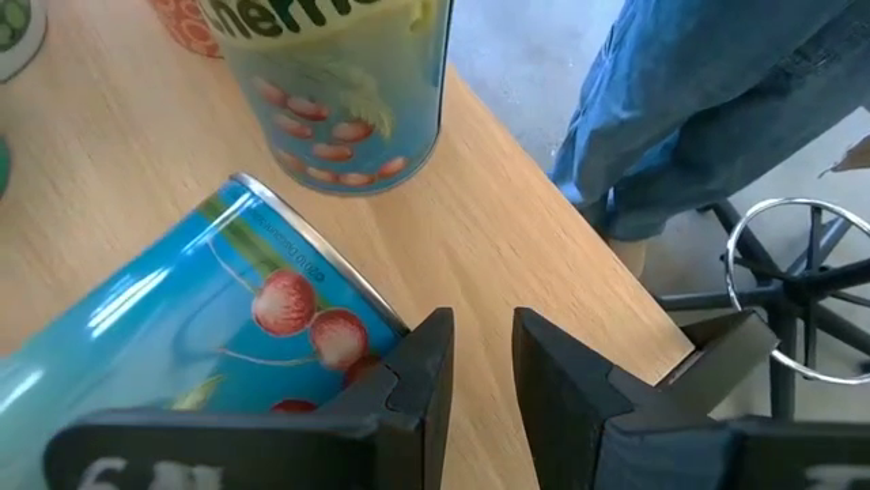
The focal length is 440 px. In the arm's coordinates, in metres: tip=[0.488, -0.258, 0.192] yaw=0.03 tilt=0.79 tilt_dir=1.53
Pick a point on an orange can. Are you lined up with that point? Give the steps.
Orange can: at (200, 42)
Going straight down, the gripper lands at: (462, 357)
Gap right in the image: about -0.102 m
Gap up in the image: about 0.116 m
Image right, in the arm's axes = (cos(yaw), sin(yaw)) = (cos(0.03), sin(0.03)) = (1.000, 0.030)
Image up, in the arm's axes = (-sin(yaw), cos(yaw)) = (-0.030, 1.000)
Move = gap right * image right + gap up * image up = -0.102 * (1.000, 0.030) + 0.116 * (-0.030, 1.000) = (-0.105, 0.113) m
Target = tip + move = (0.488, -0.258) + (-0.105, 0.113) = (0.383, -0.145) m
Length of the move = sqrt((-0.105)^2 + 0.113^2) = 0.154 m
Lined up (within 0.02 m)? 0.154 >= 0.02, so no
